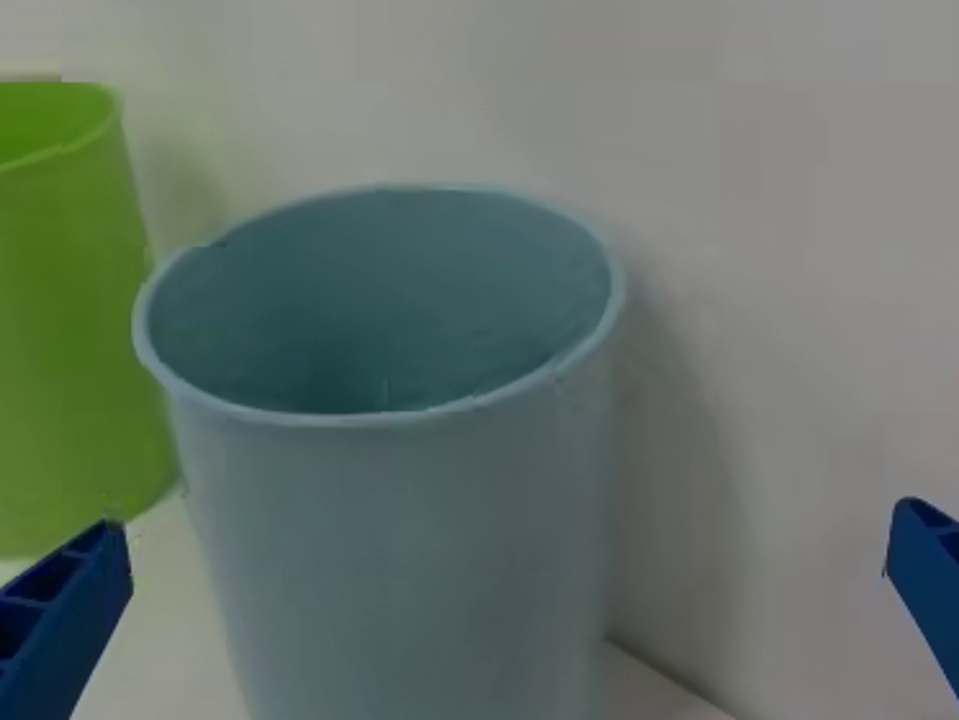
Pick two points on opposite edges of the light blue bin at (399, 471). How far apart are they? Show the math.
Physical size ~ 14.1 cm
Opposite edges: (217, 589), (614, 471)
Size in pixels = sqrt((614 - 217)**2 + (589 - 471)**2) = 414 px
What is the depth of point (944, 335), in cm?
31.1
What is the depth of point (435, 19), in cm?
40.6
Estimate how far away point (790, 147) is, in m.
0.323
